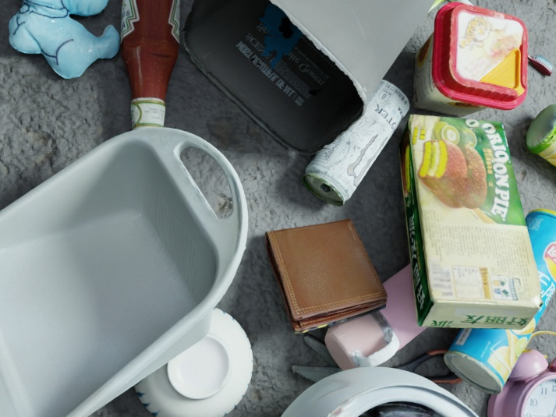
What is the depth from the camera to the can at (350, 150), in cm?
80.6
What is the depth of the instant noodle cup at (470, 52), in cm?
83.9
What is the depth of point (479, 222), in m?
0.735
